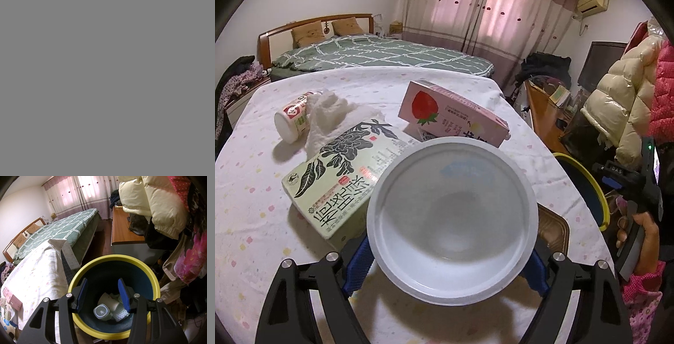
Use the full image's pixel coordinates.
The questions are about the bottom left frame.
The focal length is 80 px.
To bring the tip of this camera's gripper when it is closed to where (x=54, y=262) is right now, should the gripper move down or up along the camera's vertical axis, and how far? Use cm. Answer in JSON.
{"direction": "up", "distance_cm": 3.0}

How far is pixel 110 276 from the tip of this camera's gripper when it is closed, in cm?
15.8

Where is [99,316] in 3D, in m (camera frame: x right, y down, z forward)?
(-0.010, 0.182, 0.213)

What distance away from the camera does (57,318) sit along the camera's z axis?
0.103 metres

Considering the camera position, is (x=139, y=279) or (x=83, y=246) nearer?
(x=139, y=279)

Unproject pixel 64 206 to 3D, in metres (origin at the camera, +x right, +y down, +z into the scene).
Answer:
(-1.477, -2.081, 2.297)

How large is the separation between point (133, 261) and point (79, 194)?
9.842 ft

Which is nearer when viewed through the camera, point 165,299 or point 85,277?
point 85,277

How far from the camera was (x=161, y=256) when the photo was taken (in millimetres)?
365

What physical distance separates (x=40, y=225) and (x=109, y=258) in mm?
3105

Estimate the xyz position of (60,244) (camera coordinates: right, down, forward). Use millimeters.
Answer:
(-223, -88, 375)

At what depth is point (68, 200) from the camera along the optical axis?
6.946 feet

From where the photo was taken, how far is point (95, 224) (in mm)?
1574

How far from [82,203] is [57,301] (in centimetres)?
303.3

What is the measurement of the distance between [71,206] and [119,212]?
228.2 cm

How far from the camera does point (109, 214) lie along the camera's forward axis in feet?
7.896

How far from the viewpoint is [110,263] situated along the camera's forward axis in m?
0.256

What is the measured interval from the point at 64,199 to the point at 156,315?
11.310 feet

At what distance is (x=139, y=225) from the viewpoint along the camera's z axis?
1.552 ft

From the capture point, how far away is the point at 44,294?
0.468ft

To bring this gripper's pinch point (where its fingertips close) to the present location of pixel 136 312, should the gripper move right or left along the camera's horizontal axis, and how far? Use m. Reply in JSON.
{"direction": "right", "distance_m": 0.030}

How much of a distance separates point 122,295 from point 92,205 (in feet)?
9.605

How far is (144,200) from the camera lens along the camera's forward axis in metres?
0.148

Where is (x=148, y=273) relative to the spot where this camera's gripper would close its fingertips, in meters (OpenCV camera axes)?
(0.120, -0.001, 0.056)

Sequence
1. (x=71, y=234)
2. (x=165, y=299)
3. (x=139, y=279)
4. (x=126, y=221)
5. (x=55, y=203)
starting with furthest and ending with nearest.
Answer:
(x=55, y=203) → (x=71, y=234) → (x=126, y=221) → (x=165, y=299) → (x=139, y=279)

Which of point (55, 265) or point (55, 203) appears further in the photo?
point (55, 203)

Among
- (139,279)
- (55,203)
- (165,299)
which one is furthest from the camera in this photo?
(55,203)
